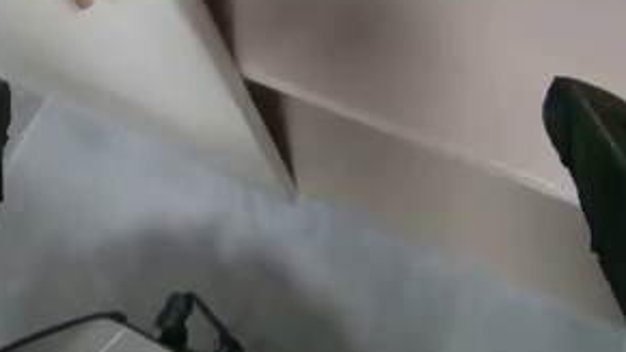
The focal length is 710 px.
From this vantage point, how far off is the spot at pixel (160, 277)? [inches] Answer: Roughly 35.5 in
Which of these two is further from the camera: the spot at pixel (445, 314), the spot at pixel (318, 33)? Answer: The spot at pixel (445, 314)
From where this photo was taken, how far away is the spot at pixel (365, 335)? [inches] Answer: Roughly 32.7 in
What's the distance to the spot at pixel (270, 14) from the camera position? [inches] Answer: Roughly 20.4 in
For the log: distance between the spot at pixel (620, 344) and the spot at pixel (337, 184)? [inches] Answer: Roughly 12.4 in
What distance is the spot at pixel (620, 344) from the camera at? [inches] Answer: Roughly 29.4 in
